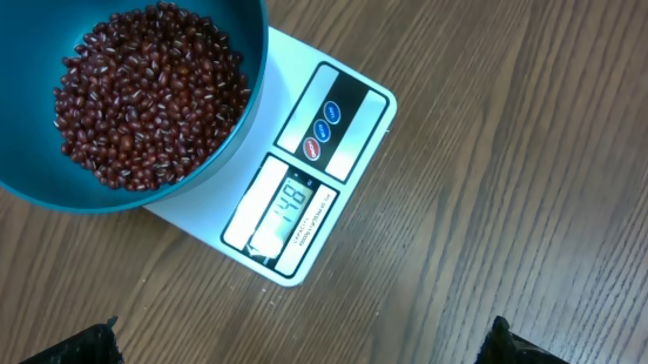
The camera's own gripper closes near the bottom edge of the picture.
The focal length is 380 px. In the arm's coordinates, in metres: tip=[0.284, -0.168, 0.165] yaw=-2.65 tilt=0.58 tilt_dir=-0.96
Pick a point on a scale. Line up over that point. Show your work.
Scale: pixel (269, 203)
Going straight down, the gripper lands at: (323, 290)
Error right in the picture ≈ -0.036 m
Error up in the picture ≈ 0.058 m
Picture right, in the arm's axes = (cos(yaw), sin(yaw)) = (cos(-2.65), sin(-2.65)) = (-0.882, -0.472)
Picture up, in the arm's axes = (-sin(yaw), cos(yaw)) = (0.472, -0.882)
Move = error right × picture right + error up × picture up = -0.036 × (-0.882, -0.472) + 0.058 × (0.472, -0.882) = (0.059, -0.034) m
Goal = tip + move = (0.284, -0.168) + (0.059, -0.034) = (0.343, -0.202) m
Distance to move = √(0.059² + (-0.034)²) = 0.068 m
Lined up to begin with (within 0.02 m)? 0.068 ≥ 0.02, so no
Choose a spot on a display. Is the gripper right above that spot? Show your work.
Display: pixel (292, 199)
Going straight down, the gripper lands at: (323, 290)
Error right in the picture ≈ -0.021 m
Error up in the picture ≈ 0.061 m
Picture right, in the arm's axes = (cos(yaw), sin(yaw)) = (cos(-2.65), sin(-2.65)) = (-0.882, -0.472)
Picture up, in the arm's axes = (-sin(yaw), cos(yaw)) = (0.472, -0.882)
Move = error right × picture right + error up × picture up = -0.021 × (-0.882, -0.472) + 0.061 × (0.472, -0.882) = (0.047, -0.044) m
Goal = tip + move = (0.284, -0.168) + (0.047, -0.044) = (0.331, -0.212) m
Distance to move = √(0.047² + (-0.044)²) = 0.064 m
Lined up (within 0.02 m)? 0.064 ≥ 0.02, so no
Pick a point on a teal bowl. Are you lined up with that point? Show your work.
Teal bowl: pixel (5, 40)
Going straight down, the gripper lands at: (323, 290)
Error right in the picture ≈ -0.178 m
Error up in the picture ≈ 0.143 m
Picture right, in the arm's axes = (cos(yaw), sin(yaw)) = (cos(-2.65), sin(-2.65)) = (-0.882, -0.472)
Picture up, in the arm's axes = (-sin(yaw), cos(yaw)) = (0.472, -0.882)
Move = error right × picture right + error up × picture up = -0.178 × (-0.882, -0.472) + 0.143 × (0.472, -0.882) = (0.224, -0.042) m
Goal = tip + move = (0.284, -0.168) + (0.224, -0.042) = (0.508, -0.210) m
Distance to move = √(0.224² + (-0.042)²) = 0.228 m
Lined up (within 0.02 m)? 0.228 ≥ 0.02, so no
